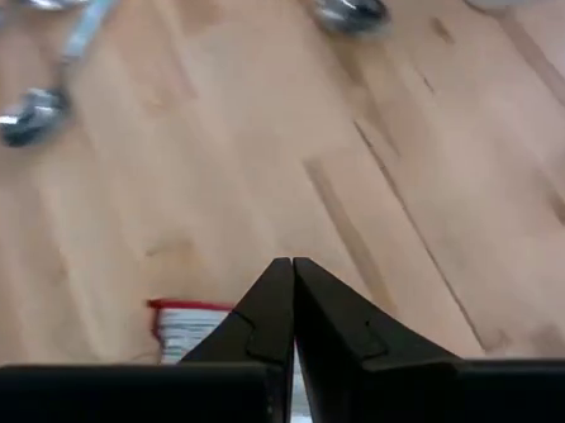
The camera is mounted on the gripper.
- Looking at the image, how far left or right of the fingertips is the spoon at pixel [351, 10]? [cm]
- right by 4.9 centimetres
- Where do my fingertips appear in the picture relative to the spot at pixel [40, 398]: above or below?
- above
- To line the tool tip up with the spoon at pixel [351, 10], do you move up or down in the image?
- up
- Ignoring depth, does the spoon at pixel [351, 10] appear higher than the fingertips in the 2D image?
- yes
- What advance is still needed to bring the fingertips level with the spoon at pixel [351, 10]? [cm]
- roughly 20.6 centimetres
